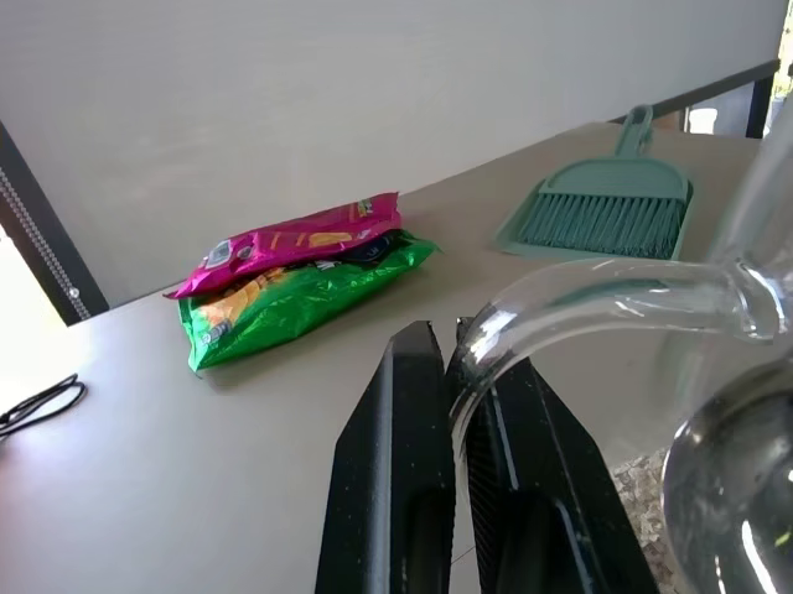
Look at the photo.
- Please tell me how long the green snack bag is.
- Roughly 19.4 cm
- Tell me how far into the scene the green snack bag sits, measured from the camera.
- Roughly 34.6 cm
